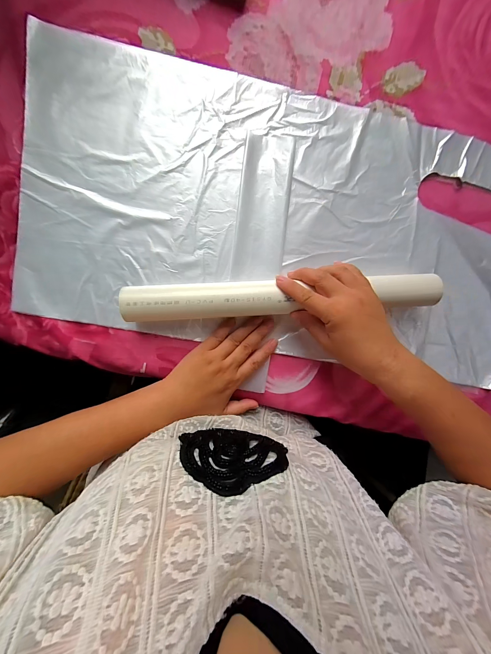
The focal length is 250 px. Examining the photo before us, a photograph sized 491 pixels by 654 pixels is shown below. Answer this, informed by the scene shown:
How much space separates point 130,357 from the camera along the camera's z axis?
31.7 centimetres

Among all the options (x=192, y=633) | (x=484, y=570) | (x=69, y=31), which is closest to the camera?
(x=192, y=633)

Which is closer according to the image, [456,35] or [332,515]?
[332,515]

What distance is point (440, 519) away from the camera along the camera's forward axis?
0.23 metres

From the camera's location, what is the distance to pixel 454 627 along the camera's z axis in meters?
0.15

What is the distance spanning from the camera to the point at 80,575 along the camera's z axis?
5.80 inches

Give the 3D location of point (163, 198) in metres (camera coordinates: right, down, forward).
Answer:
(-0.094, -0.149, 0.294)

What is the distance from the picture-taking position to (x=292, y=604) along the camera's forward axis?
0.15 meters

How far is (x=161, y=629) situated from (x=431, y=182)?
1.532 ft

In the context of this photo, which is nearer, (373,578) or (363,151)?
(373,578)

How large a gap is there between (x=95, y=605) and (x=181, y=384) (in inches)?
6.79

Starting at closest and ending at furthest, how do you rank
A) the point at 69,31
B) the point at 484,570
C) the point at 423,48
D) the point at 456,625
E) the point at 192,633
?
1. the point at 192,633
2. the point at 456,625
3. the point at 484,570
4. the point at 69,31
5. the point at 423,48

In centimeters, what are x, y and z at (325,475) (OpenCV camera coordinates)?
(8.3, 15.2, 26.1)

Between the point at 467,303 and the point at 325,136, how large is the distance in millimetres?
274

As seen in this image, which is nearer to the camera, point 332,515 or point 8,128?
point 332,515

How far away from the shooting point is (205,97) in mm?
281

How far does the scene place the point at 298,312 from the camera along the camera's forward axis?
0.926 ft

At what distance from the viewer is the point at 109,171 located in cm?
28.6

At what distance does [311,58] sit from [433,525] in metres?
0.49

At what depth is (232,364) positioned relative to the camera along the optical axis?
299 millimetres

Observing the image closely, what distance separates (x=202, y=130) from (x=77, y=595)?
40.0 centimetres

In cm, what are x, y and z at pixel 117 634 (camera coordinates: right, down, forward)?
(-6.4, 15.2, 12.6)

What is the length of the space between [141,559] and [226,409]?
0.568 ft
